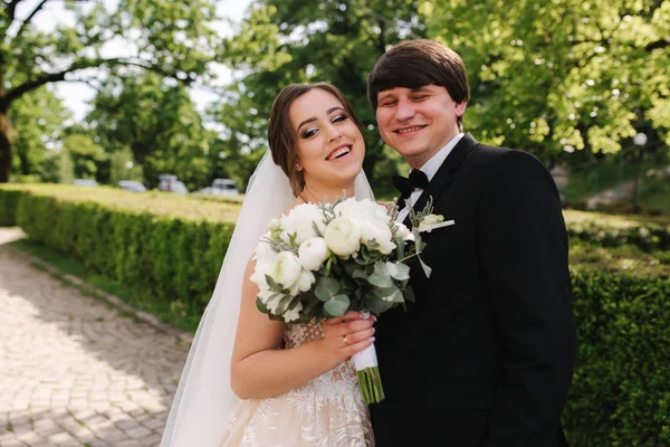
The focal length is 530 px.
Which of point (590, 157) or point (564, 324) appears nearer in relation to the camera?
point (564, 324)

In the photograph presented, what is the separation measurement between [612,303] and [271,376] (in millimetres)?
2807

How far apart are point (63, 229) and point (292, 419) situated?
44.9 feet

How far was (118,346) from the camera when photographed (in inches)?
299

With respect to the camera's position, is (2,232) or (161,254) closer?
(161,254)

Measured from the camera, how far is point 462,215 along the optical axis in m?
1.87

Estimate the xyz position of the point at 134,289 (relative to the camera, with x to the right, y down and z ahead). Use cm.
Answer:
(-391, 129, 1038)

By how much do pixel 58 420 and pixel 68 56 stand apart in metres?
18.8

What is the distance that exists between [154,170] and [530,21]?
6008 centimetres

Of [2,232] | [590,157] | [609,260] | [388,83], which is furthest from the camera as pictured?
[590,157]

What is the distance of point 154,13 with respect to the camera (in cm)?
1822

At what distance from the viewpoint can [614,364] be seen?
3.85m

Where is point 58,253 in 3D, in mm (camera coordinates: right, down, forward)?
(-7605, 814, 14664)

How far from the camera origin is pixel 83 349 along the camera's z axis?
7461mm

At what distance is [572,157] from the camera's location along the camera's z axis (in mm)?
35844

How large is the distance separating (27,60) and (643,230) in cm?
2123

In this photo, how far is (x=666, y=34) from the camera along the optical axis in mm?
5719

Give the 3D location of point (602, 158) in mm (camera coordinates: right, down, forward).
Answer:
(19447, -4750, 38750)

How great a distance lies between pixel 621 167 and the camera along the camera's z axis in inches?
1405

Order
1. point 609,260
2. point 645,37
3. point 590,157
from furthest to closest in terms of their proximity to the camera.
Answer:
point 590,157
point 645,37
point 609,260

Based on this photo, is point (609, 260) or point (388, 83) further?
point (609, 260)

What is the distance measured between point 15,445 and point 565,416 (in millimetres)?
4764

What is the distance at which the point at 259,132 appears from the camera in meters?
28.3
